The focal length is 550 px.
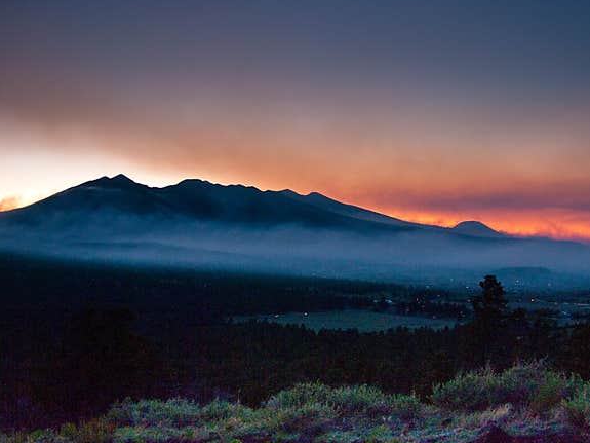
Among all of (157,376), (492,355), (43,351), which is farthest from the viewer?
(43,351)

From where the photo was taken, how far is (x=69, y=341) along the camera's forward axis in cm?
2888

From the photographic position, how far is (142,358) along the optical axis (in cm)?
2816

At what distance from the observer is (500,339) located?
2711 centimetres

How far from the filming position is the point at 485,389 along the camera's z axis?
25.1 feet

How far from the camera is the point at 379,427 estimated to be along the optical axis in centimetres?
657

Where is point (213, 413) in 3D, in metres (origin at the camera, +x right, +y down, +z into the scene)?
(-1.13, 2.71, 7.78)

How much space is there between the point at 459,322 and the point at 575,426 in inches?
2819

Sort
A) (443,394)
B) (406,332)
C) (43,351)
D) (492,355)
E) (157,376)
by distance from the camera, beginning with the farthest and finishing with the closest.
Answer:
1. (406,332)
2. (43,351)
3. (157,376)
4. (492,355)
5. (443,394)

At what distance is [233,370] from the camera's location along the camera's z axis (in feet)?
151

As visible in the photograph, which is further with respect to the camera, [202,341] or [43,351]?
[202,341]

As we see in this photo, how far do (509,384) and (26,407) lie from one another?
3164 cm

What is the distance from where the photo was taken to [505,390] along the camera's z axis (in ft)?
24.8

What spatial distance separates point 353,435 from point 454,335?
49783 millimetres

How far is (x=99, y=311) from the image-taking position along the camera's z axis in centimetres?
2806

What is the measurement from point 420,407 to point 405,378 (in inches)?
978

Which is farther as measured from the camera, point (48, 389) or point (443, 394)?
point (48, 389)

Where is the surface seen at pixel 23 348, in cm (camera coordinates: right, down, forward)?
(-2619, 1246, 5588)

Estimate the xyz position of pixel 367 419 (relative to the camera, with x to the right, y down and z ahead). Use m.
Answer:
(0.95, 2.57, 6.97)

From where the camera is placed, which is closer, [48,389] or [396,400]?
[396,400]

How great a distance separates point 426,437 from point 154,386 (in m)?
29.7

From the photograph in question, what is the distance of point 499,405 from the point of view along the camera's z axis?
7.18 m

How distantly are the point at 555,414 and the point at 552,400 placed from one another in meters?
0.58
